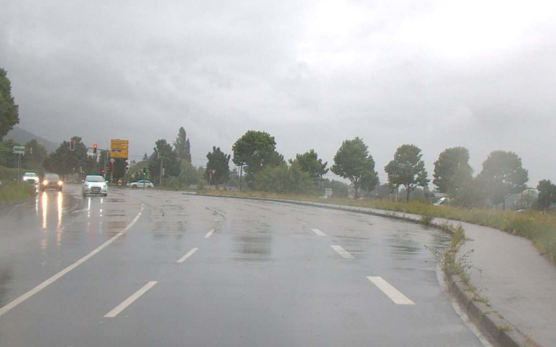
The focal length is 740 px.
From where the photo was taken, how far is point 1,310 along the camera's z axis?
8438 millimetres

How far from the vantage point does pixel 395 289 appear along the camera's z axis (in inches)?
433

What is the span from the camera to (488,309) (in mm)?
8394

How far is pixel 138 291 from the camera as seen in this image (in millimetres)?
10101

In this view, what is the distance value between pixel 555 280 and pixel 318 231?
12369 millimetres

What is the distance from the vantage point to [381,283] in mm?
11698

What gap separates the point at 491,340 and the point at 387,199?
45.2 metres

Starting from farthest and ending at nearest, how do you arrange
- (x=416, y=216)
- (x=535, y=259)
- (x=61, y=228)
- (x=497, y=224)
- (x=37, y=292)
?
1. (x=416, y=216)
2. (x=497, y=224)
3. (x=61, y=228)
4. (x=535, y=259)
5. (x=37, y=292)

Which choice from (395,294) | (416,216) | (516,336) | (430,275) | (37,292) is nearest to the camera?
(516,336)

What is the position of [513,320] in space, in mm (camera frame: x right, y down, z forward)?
(2470, 1470, 7736)

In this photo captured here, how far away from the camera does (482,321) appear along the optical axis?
8387mm

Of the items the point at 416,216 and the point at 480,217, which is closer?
the point at 480,217

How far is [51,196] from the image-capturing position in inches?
2660

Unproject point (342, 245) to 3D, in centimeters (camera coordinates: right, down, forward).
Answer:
(159, 172, 1833)

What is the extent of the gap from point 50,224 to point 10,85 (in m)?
48.3

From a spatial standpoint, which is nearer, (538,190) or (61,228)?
(538,190)

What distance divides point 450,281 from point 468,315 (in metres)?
2.75

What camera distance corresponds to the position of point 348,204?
54690mm

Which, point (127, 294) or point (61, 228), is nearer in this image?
point (127, 294)

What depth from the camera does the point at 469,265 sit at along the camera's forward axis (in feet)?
40.0

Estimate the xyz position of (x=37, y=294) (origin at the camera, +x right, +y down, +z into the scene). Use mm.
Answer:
(-3146, 1519, 9723)

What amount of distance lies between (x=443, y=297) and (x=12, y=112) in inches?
2320

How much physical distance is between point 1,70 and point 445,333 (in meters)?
61.0
